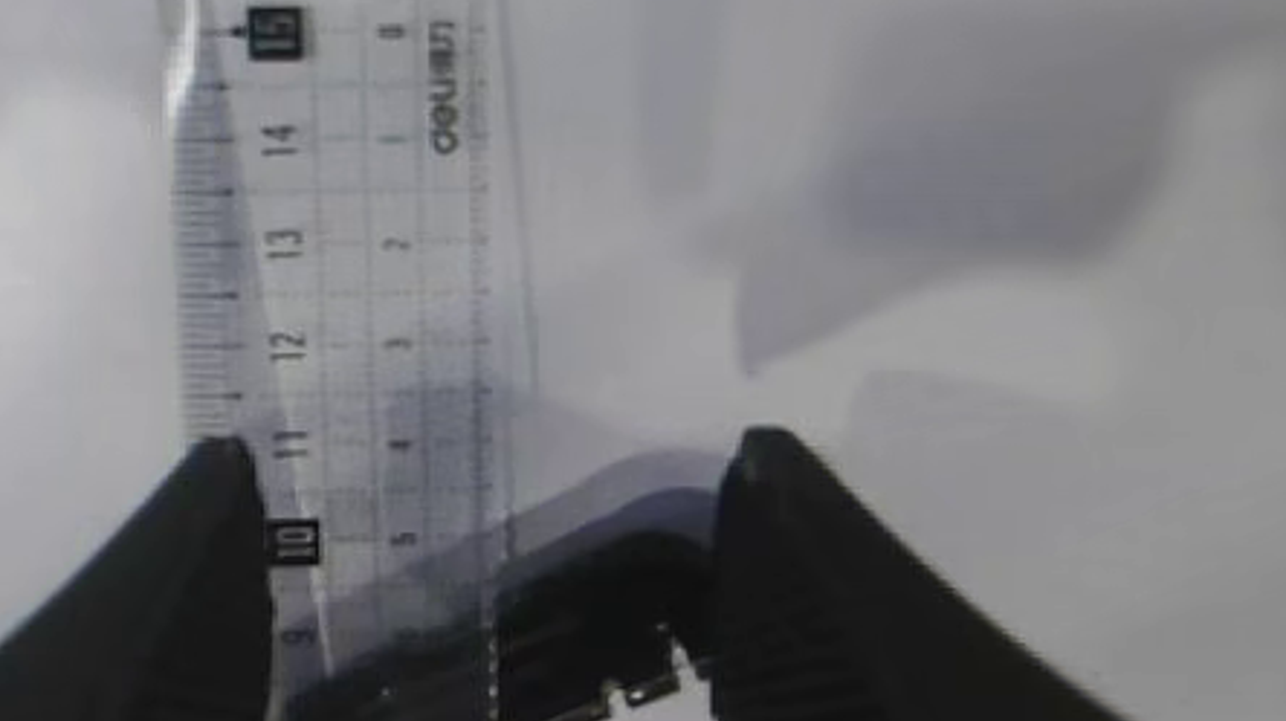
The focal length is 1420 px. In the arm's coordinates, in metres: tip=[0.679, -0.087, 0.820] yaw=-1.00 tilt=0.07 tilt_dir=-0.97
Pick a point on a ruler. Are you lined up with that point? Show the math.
Ruler: at (340, 319)
Spot straight below the gripper: (464, 328)
Gap right in the picture ≈ -0.012 m
Gap up in the picture ≈ 0.001 m
Picture right, in the arm's axes = (cos(yaw), sin(yaw)) = (cos(-1.00), sin(-1.00)) = (0.540, -0.841)
Picture up, in the arm's axes = (-sin(yaw), cos(yaw)) = (0.841, 0.540)
Move = gap right × picture right + gap up × picture up = -0.012 × (0.540, -0.841) + 0.001 × (0.841, 0.540) = (-0.006, 0.011) m
Goal = tip + move = (0.679, -0.087) + (-0.006, 0.011) = (0.673, -0.076) m
Length of the move = √((-0.006)² + 0.011²) = 0.013 m
Lined up (within 0.02 m)? 0.013 < 0.02, so yes
